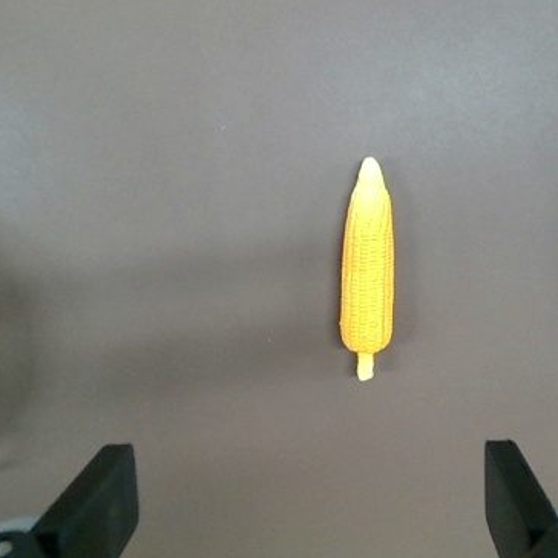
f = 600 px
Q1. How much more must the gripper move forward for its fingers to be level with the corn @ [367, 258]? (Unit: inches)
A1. 15.1 in.

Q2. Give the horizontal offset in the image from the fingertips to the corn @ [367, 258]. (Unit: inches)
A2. 1.1 in right.

